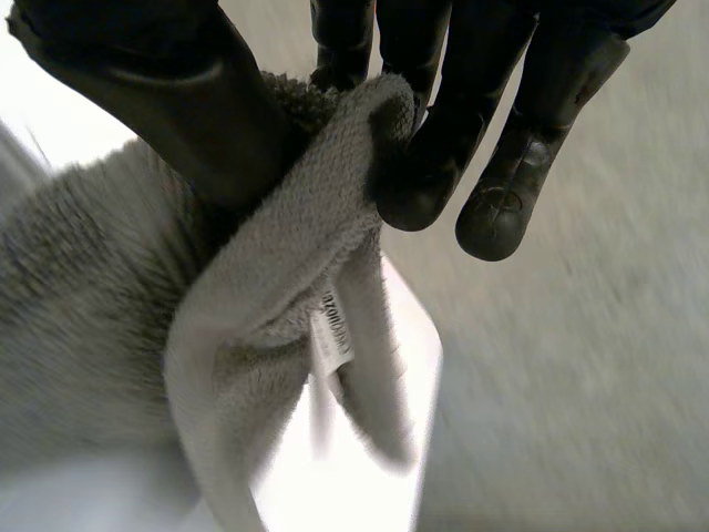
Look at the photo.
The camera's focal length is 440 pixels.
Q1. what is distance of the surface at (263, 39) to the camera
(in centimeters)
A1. The camera is 61.5 cm from the surface at (263, 39).

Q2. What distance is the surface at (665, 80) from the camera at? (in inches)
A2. Close to 19.9 in.

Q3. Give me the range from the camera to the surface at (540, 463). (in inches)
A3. It's about 28.4 in away.

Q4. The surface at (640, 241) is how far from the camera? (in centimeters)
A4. Around 57.0 cm.

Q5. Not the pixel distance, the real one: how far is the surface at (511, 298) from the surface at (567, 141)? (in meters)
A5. The distance is about 0.231 m.

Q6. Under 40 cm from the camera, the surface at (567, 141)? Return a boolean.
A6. false

